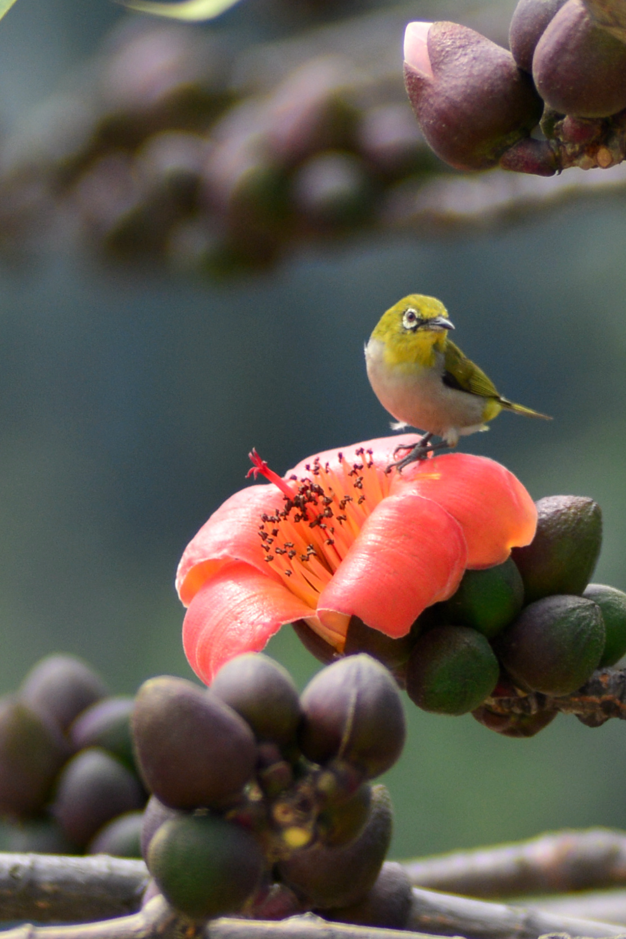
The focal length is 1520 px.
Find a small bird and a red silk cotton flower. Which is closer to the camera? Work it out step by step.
Small bird: at (429, 378), depth ~ 61.3 cm
Red silk cotton flower: at (345, 546), depth ~ 53.0 cm
Depths: 53.0 < 61.3
Answer: red silk cotton flower
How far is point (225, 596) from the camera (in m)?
0.497
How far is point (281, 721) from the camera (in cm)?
39.0
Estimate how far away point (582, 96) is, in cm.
44.4
